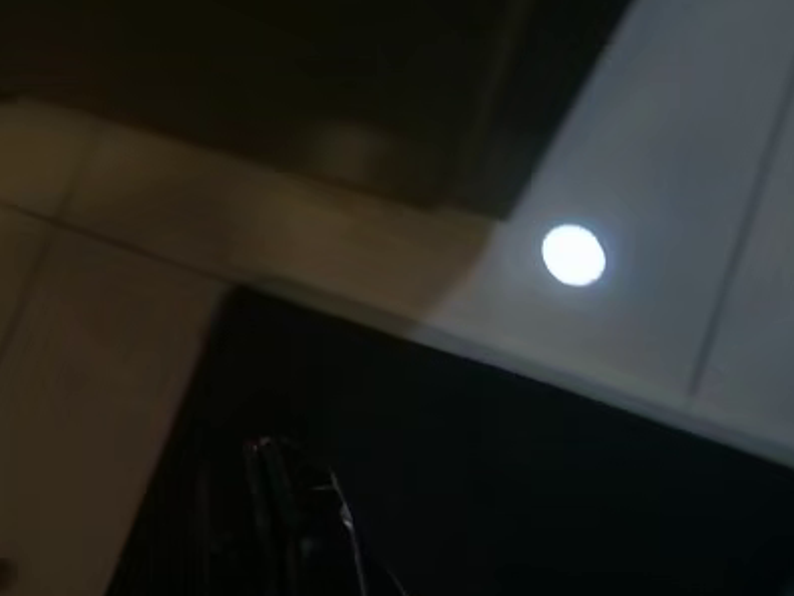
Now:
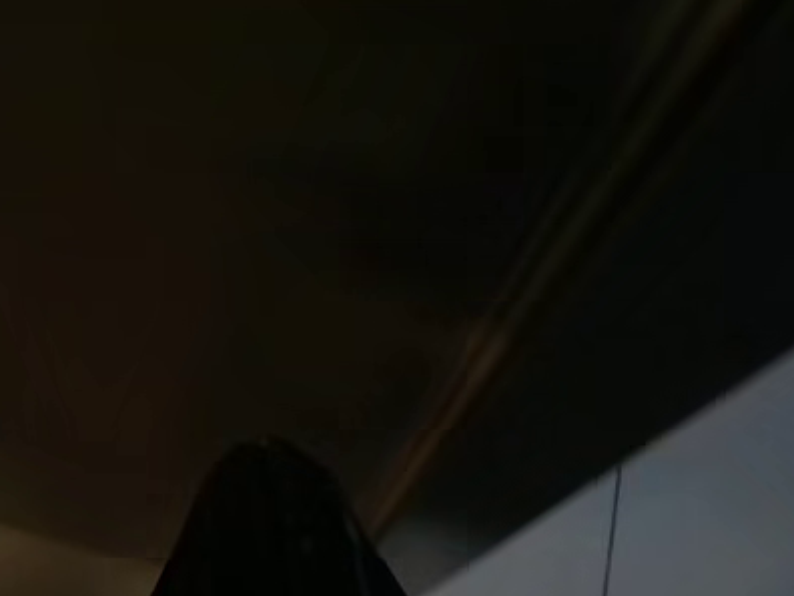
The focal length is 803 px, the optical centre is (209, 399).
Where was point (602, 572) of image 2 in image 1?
[748, 190]
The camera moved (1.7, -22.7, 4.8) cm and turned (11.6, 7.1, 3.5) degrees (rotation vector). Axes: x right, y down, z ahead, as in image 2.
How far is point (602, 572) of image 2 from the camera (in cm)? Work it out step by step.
Match in image 1: (748, 190)
Lens distortion: too large to triangulate
Estimated depth ~ 75.3 cm
